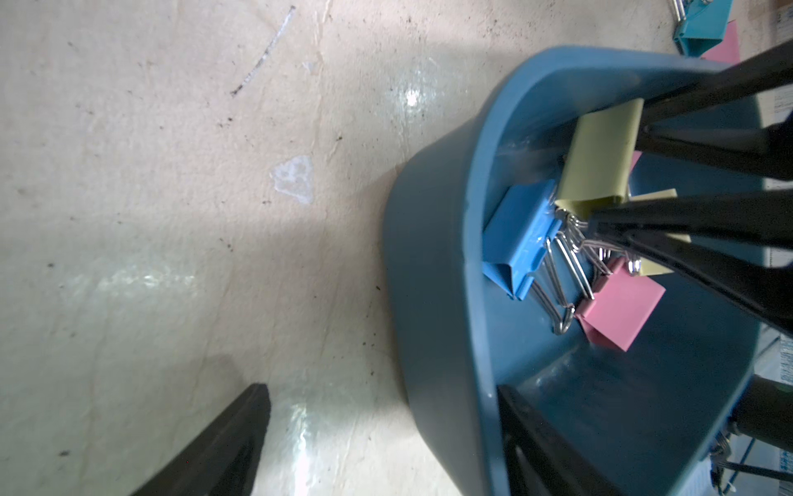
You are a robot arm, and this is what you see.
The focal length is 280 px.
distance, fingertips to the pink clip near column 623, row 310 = 16.3 centimetres
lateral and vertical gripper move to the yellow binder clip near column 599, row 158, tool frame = 8.9 centimetres right and 6.5 centimetres up
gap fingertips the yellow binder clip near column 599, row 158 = 12.5 centimetres
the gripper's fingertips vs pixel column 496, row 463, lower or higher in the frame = higher
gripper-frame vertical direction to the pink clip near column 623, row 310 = down
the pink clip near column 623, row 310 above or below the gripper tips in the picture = above
